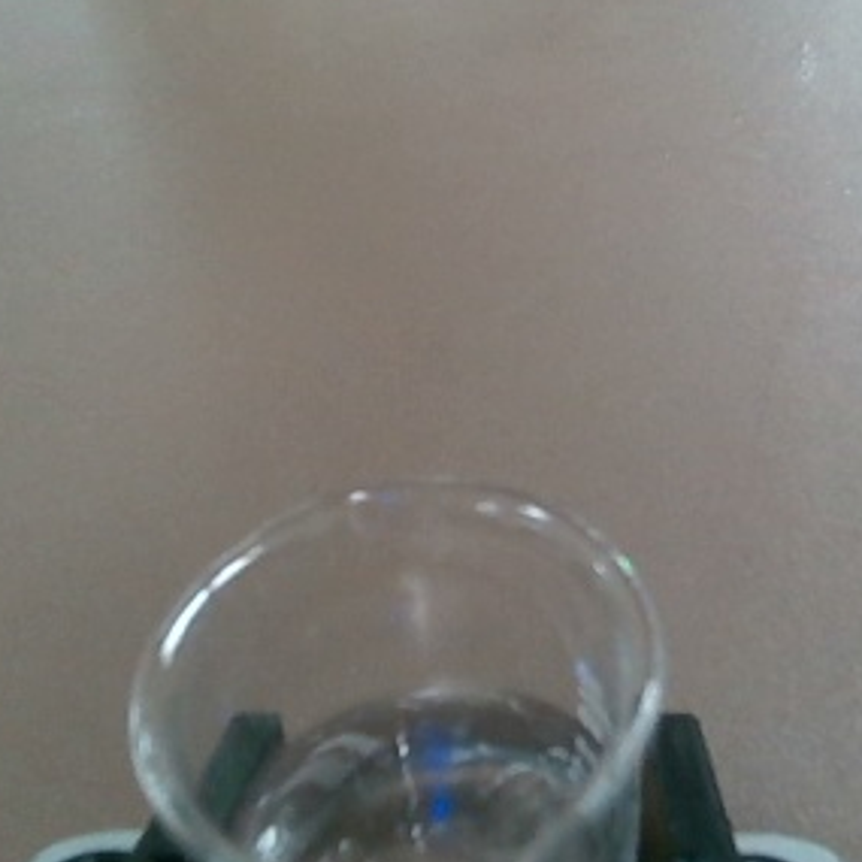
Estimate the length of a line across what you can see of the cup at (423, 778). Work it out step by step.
Real size ~ 5.9 cm
Opposite edges: (140, 778), (639, 778)
Size in pixels = 639 - 140 = 499 px
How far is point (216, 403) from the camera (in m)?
0.23
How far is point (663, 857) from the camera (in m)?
0.13
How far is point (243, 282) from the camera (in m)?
0.27
